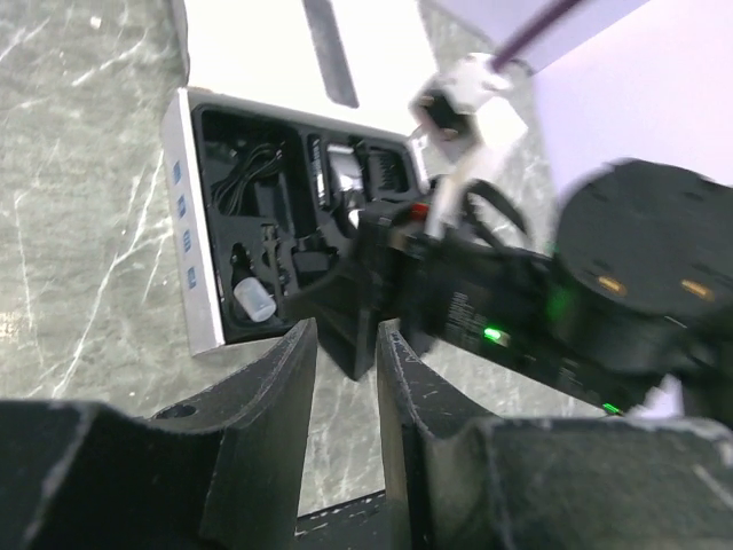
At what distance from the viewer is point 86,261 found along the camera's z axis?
0.33 m

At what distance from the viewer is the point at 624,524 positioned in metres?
0.03

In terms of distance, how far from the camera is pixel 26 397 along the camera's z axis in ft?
0.95

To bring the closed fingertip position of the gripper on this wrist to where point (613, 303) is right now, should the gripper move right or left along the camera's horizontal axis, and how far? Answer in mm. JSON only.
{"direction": "right", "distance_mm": 77}

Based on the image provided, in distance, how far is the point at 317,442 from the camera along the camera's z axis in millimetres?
414

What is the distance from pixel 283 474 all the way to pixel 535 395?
2.096 ft

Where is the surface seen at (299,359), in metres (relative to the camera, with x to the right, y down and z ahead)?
(-0.016, 0.019, 0.107)

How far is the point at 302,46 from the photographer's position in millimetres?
452

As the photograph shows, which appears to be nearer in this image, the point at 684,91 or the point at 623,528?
the point at 623,528

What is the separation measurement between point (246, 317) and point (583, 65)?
88.0 cm

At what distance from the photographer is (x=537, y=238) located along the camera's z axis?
0.78m

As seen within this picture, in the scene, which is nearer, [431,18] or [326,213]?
[326,213]

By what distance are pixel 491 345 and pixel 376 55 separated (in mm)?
435

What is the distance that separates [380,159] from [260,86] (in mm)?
151

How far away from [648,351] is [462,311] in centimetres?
8.3

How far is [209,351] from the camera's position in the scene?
0.35 meters

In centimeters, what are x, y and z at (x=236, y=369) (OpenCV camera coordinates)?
(-11.0, 7.8, 38.4)

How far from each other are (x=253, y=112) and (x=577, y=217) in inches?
13.13

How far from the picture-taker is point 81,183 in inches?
13.47

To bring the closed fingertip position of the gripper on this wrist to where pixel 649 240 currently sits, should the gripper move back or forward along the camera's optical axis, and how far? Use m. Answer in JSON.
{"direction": "back", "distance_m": 0.019}

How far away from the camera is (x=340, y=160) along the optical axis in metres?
0.46

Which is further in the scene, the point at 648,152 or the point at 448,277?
the point at 648,152

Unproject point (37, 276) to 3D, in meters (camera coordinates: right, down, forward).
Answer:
(-0.229, -0.001, 0.310)

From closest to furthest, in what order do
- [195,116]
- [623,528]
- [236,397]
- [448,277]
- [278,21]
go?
[623,528] < [236,397] < [448,277] < [195,116] < [278,21]

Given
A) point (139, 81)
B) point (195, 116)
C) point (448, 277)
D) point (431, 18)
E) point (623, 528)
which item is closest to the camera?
point (623, 528)

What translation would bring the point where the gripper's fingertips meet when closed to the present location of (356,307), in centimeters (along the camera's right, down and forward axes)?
(0.2, -0.2, 9.2)

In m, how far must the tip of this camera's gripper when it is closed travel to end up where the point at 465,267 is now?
0.09
